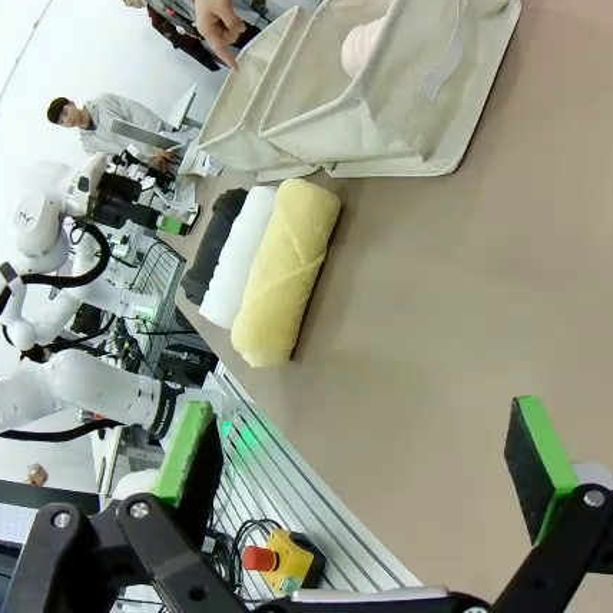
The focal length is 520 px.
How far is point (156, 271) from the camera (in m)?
2.36
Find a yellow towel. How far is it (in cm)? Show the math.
Location: (292, 248)
Endpoints: (253, 366), (314, 185)
Size in pixels = sqrt((314 - 253)^2 + (366 - 185)^2) = 191 px
Physical size: about 22.1 cm
Depth = focal length * physical size / size in pixels = 520 * 22.1 / 191 = 60.2 cm
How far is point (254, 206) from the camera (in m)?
0.71
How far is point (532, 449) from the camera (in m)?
0.12
